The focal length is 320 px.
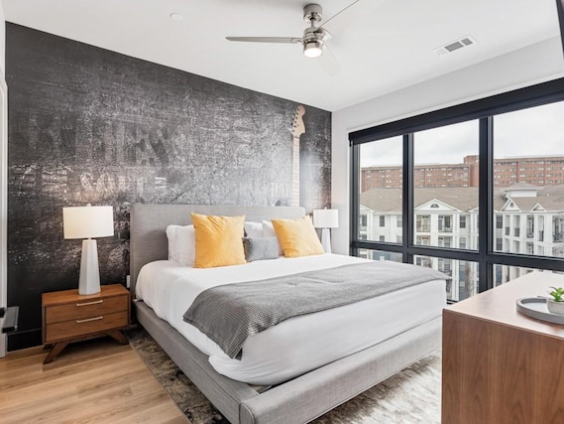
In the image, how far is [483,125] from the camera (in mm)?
3393

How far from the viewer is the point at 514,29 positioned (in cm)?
273

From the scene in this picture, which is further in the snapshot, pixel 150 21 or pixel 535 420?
pixel 150 21

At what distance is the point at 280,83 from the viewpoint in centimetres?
403

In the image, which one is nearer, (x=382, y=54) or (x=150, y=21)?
(x=150, y=21)

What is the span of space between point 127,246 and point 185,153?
120 cm

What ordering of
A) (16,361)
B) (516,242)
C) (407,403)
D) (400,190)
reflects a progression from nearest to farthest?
1. (407,403)
2. (16,361)
3. (516,242)
4. (400,190)

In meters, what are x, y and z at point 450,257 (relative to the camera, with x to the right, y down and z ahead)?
(1.97, 0.53, 3.68)

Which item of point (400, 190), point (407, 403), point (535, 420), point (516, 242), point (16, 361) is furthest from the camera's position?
point (400, 190)

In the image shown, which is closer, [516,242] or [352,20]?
[352,20]

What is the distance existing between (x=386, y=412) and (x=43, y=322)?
259 cm

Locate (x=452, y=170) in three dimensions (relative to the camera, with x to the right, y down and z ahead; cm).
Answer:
(202, -49, 374)

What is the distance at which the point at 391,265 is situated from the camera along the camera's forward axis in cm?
287

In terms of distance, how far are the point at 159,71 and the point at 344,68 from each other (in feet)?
6.72

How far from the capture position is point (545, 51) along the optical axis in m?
2.87

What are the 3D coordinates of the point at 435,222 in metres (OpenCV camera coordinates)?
(1.91, 0.13, 3.91)

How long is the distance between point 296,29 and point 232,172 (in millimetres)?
1821

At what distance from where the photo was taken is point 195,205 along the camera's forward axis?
366 centimetres

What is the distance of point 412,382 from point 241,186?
2.84 meters

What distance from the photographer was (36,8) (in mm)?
2590

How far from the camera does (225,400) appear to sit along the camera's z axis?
161 cm

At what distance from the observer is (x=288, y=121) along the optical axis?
4.62 metres

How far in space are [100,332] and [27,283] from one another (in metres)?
0.79
